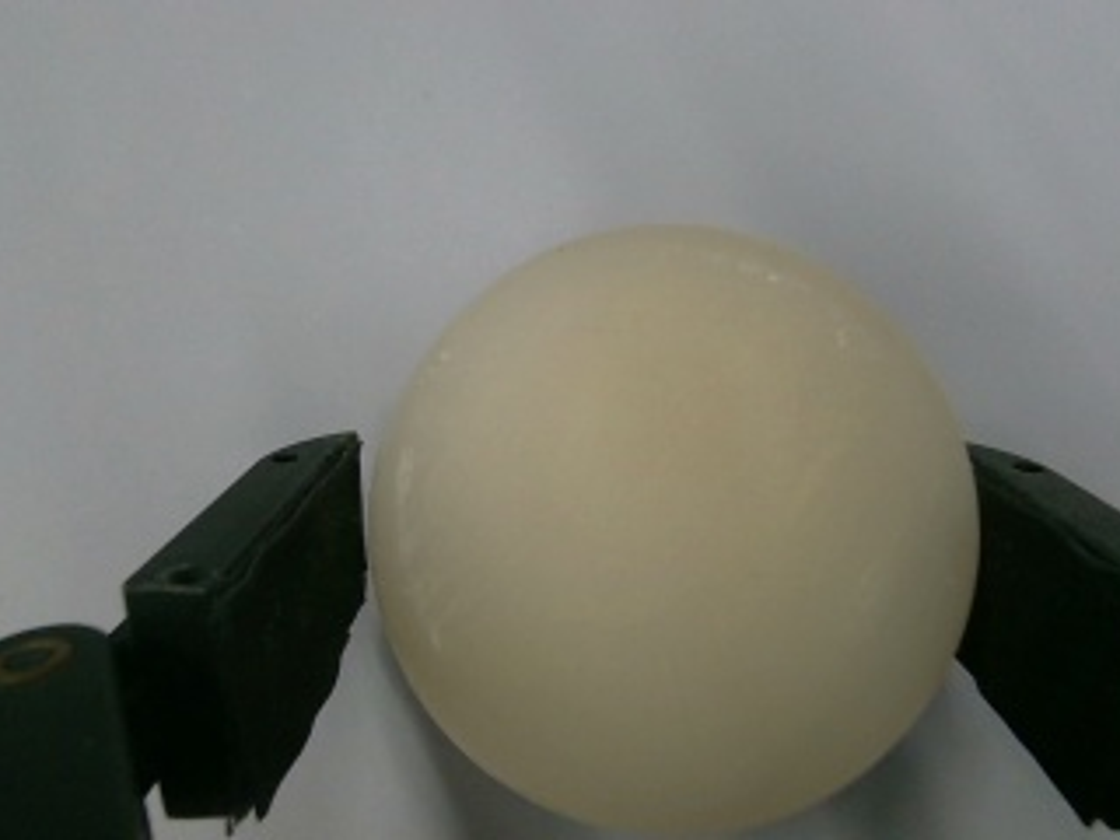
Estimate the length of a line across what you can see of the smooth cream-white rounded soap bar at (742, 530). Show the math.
Actual size ≈ 6.0 cm
Endpoints: (369, 530), (974, 530)
Size in the image = 974 - 369 = 605 px
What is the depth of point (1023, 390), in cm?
11.2
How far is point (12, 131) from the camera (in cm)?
12.6
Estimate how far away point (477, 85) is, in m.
0.125
